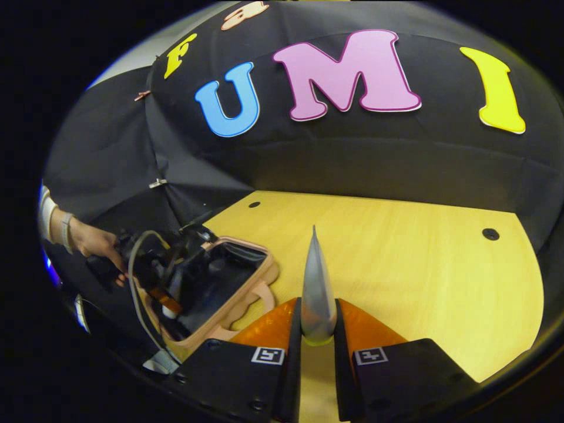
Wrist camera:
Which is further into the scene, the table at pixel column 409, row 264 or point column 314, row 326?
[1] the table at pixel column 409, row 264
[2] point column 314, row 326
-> [1]
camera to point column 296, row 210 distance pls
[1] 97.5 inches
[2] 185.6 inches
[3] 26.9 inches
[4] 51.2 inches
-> [3]
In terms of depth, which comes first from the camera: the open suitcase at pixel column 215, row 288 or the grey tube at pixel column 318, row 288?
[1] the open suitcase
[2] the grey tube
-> [2]
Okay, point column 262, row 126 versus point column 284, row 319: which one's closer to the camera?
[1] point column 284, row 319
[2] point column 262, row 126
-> [1]
